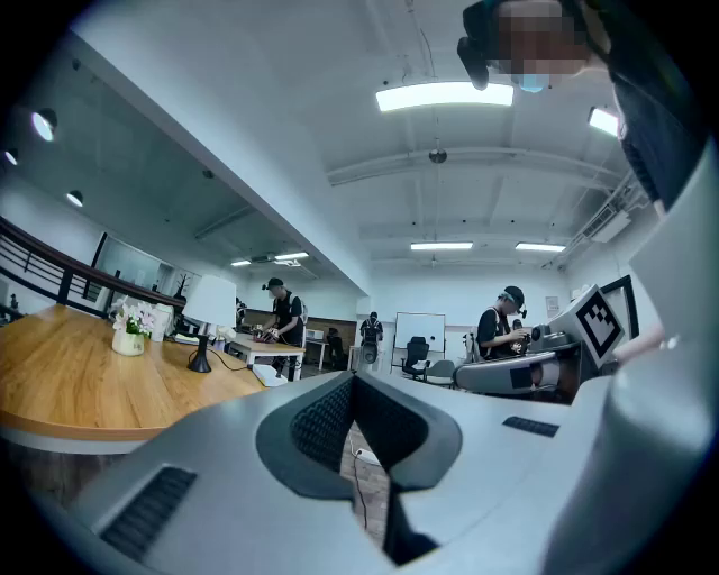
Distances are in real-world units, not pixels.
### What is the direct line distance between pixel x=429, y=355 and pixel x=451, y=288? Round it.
Roughly 1.8 m.

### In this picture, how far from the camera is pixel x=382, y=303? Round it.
4.5 m.

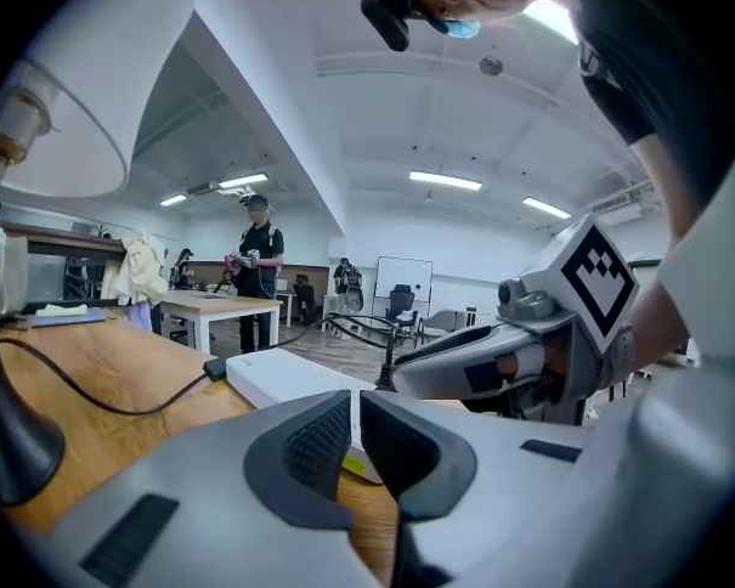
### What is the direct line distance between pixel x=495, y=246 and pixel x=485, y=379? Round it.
Roughly 4.9 m.

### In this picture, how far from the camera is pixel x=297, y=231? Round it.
4.1 m.

